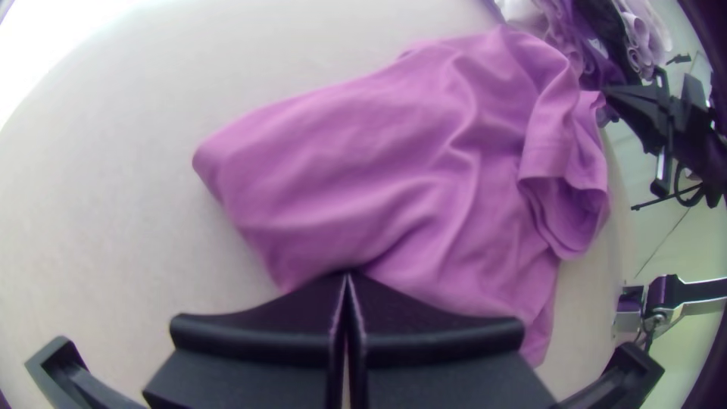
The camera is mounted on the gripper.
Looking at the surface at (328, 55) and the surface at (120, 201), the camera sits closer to the surface at (120, 201).
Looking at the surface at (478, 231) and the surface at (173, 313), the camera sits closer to the surface at (173, 313).
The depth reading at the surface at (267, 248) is 90 mm.
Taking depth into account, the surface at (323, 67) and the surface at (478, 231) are 104 mm apart.
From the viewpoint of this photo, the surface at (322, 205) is 97 mm away.
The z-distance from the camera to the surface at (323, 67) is 107 mm.
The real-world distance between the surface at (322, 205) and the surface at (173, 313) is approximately 73 mm.
